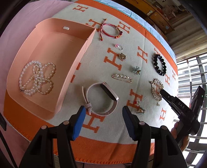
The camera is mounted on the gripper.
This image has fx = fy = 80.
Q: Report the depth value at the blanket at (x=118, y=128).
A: about 0.167 m
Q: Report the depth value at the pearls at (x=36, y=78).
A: about 0.118 m
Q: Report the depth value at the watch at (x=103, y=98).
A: about 0.163 m
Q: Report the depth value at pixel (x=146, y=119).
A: about 0.197 m
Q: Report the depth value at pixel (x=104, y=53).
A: about 0.173 m
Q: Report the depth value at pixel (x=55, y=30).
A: about 0.128 m
